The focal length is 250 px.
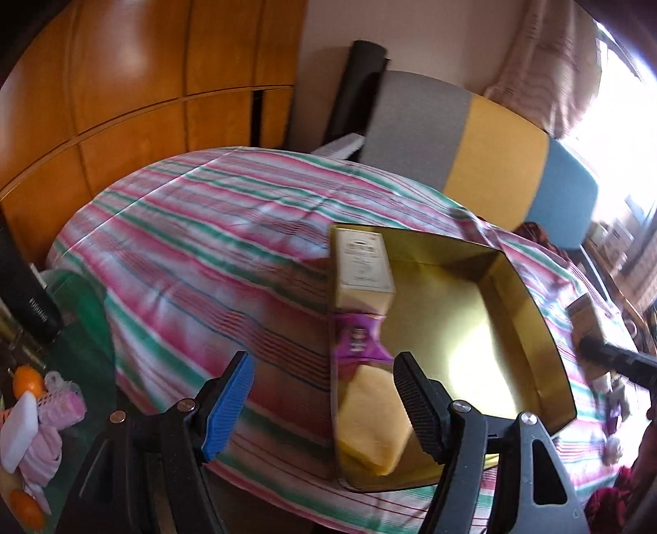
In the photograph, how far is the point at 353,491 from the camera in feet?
0.357

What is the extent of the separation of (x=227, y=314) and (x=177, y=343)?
6.1 cm

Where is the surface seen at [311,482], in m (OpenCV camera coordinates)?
(-0.009, 0.150, 0.151)

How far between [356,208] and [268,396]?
34.2 cm

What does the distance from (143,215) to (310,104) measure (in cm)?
115.8

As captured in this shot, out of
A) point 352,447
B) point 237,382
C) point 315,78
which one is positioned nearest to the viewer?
point 237,382

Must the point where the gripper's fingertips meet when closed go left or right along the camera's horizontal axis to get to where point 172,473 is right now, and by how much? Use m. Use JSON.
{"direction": "left", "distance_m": 0.039}

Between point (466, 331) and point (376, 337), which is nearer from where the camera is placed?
point (376, 337)

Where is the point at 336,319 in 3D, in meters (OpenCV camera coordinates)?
(0.013, 0.030, 0.231)

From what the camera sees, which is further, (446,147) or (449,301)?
(446,147)

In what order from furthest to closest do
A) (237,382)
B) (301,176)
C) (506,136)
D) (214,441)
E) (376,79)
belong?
(376,79) → (506,136) → (301,176) → (237,382) → (214,441)

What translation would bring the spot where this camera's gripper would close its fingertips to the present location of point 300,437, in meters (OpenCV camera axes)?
(-0.018, 0.086, 0.045)

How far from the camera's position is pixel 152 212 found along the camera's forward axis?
1.173 ft

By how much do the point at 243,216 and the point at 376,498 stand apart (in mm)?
395

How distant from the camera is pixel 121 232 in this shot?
0.312 meters

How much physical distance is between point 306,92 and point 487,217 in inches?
43.07

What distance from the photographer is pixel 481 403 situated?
0.206 metres

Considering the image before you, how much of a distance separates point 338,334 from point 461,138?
0.970m

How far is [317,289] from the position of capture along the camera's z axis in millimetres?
288

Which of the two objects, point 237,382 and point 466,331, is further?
point 466,331

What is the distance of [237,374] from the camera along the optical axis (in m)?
0.096

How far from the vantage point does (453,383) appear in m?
0.222

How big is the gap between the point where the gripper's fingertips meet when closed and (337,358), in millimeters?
80

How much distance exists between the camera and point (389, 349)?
0.798ft

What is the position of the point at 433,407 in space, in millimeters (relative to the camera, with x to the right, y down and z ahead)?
(38, 41, 73)

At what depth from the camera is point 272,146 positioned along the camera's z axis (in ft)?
3.685

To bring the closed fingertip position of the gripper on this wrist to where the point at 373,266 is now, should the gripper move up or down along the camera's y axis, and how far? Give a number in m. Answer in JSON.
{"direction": "up", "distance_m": 0.054}
